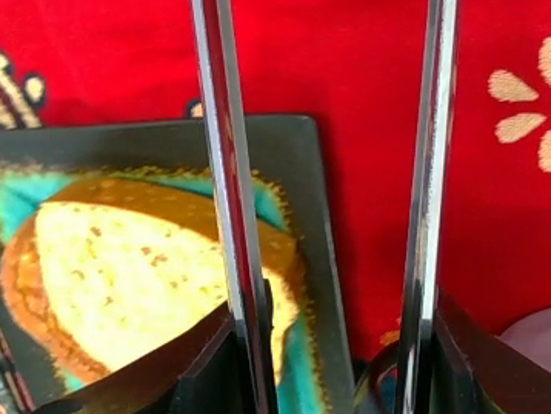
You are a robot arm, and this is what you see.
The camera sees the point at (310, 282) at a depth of 23.2 cm.
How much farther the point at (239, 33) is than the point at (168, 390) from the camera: 13.2 cm.
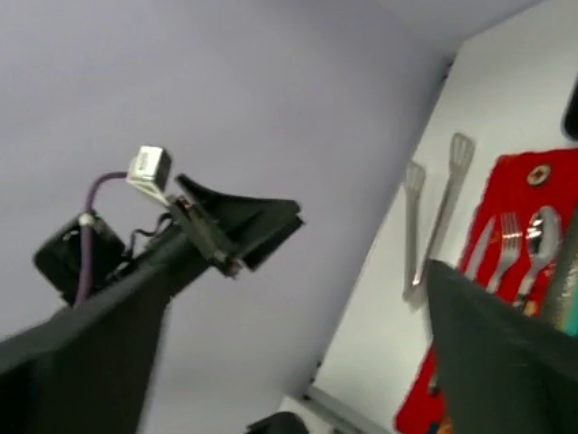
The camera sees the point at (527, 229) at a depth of 58.6 cm.
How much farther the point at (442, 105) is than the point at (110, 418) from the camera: 85.1 cm.
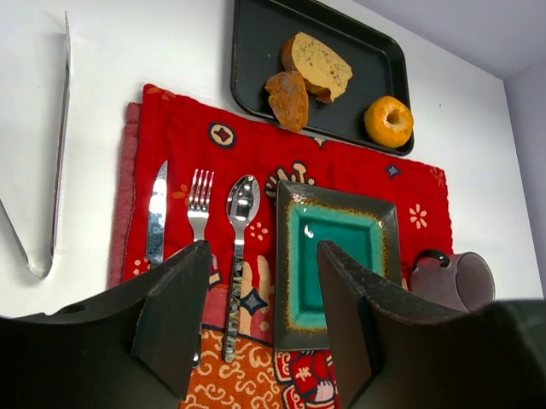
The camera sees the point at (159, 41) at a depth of 41.6 cm.
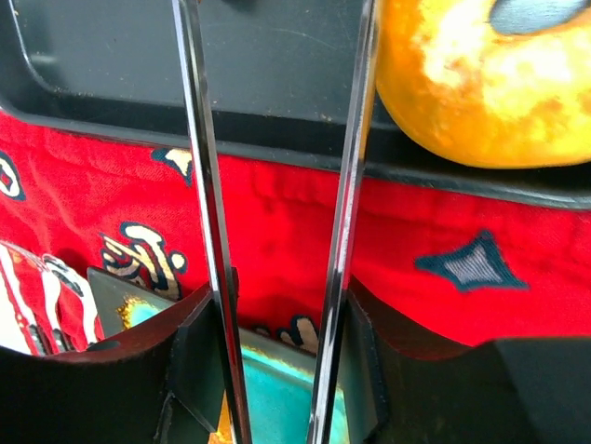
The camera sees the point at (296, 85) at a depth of 15.7 cm.
